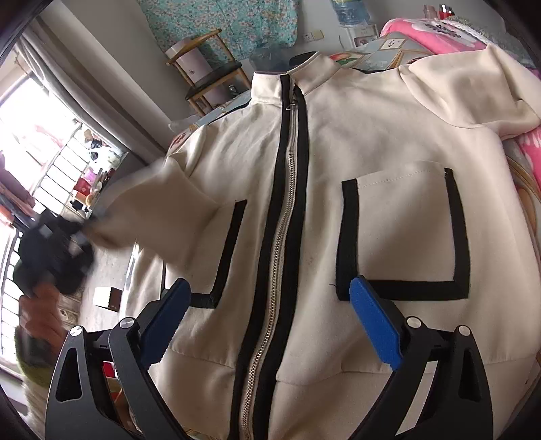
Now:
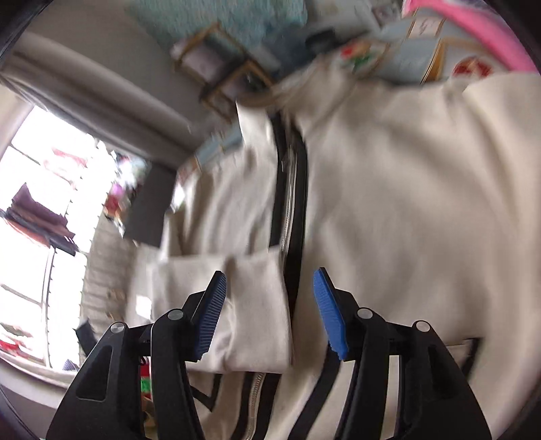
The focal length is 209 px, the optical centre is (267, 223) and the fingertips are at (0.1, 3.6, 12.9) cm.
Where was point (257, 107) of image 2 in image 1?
[270, 73]
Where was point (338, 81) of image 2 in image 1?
[329, 64]
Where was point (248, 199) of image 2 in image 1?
[256, 130]
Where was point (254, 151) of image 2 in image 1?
[261, 104]
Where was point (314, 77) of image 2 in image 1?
[313, 60]
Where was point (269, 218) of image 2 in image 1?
[277, 134]
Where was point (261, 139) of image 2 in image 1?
[269, 94]
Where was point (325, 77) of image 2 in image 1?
[321, 61]
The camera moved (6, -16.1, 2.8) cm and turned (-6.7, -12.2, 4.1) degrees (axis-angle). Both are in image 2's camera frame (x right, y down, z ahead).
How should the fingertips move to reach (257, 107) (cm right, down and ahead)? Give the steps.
Same point in image 1: (270, 73)
Lens distortion: too large to triangulate
Estimated depth: about 24.0 cm
Right of the camera: about -1.3 cm
Down from the camera: about -15.0 cm
Offset = (right, down, depth) - fingertips = (-1.3, -15.0, 24.0) - (0.1, 3.6, 12.9) = (-1.4, -18.6, 11.1) cm
Would the fingertips close on that exact spot? no
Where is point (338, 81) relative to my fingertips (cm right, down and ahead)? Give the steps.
Same point in image 1: (329, 64)
Lens distortion: too large to triangulate
Estimated depth: about 20.2 cm
Right of the camera: about 8.7 cm
Down from the camera: about -17.6 cm
Offset = (right, down, depth) - fingertips = (8.7, -17.6, 20.2) - (0.1, 3.6, 12.9) = (8.6, -21.2, 7.3) cm
Would the fingertips close on that exact spot? no
